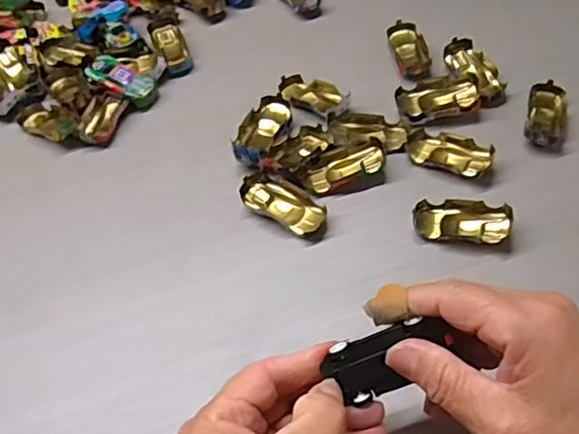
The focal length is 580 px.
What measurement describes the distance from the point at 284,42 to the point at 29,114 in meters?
0.230

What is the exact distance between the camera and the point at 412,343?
10.23 inches

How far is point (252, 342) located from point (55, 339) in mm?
128

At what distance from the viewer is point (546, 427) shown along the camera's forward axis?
221mm

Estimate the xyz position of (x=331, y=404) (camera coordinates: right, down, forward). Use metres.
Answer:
(0.018, 0.081, 0.248)

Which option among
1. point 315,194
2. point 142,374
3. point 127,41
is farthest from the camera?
point 127,41

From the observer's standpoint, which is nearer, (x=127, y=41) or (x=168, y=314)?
(x=168, y=314)

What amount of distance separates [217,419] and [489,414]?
0.116 meters

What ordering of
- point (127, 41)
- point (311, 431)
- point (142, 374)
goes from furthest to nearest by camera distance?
point (127, 41) > point (142, 374) > point (311, 431)

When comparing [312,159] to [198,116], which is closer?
[312,159]

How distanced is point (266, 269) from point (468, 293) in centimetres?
17.3

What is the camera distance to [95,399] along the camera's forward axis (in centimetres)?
35.3

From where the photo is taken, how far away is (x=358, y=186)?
42.2 cm

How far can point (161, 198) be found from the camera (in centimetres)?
44.8

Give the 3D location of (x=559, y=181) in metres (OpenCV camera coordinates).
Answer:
(0.195, -0.026, 0.408)

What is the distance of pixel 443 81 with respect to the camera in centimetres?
45.8

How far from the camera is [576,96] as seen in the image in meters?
0.461

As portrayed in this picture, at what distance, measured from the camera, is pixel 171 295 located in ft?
1.268

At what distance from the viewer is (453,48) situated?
0.482 m

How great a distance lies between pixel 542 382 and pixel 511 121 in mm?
270

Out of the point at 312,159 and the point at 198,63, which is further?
the point at 198,63

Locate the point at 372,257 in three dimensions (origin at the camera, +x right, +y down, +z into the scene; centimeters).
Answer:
(5.6, 2.8, 38.8)

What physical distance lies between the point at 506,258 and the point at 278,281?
152 mm
